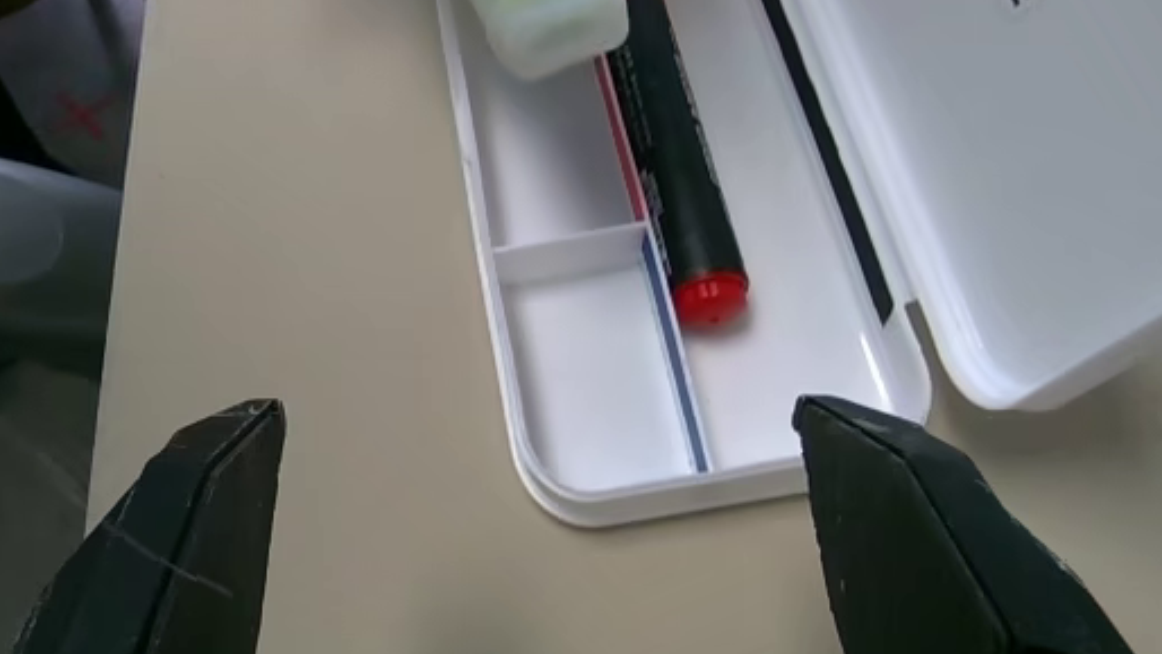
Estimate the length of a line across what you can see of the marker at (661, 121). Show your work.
Physical size ≈ 1.7 cm
Endpoints: (627, 132), (696, 112)
Size in pixels = √((696 − 627)² + (132 − 112)²) = 72 px
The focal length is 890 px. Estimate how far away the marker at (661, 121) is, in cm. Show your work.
Depth = focal length × physical size / size in pixels = 890 × 1.7 / 72 = 21.0 cm
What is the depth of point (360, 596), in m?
0.190
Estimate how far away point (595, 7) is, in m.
0.185
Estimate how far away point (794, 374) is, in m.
0.194
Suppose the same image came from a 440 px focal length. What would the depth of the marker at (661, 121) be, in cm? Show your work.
Depth = focal length × physical size / size in pixels = 440 × 1.7 / 72 = 10.4 cm
